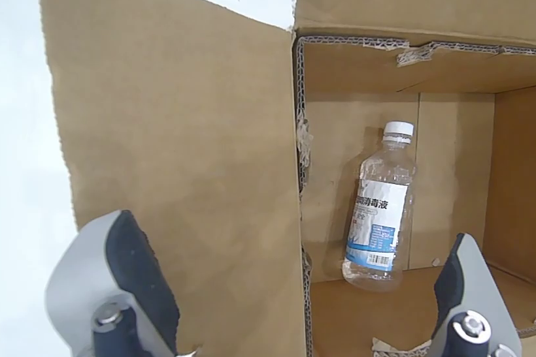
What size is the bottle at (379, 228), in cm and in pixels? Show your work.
Real span ≈ 18.1 cm
Edges: (368, 289), (400, 121)
Apparent span = √((400 - 368)² + (289 - 121)²) = 171 px
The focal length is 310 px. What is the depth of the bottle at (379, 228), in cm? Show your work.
Depth = focal length × real span / apparent span = 310 × 18.1 / 171 = 32.8 cm
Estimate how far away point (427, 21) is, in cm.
18.2
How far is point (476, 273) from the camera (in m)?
0.100
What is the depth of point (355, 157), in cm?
35.8
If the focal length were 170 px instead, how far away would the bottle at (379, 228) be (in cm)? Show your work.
Depth = focal length × real span / apparent span = 170 × 18.1 / 171 = 18.0 cm
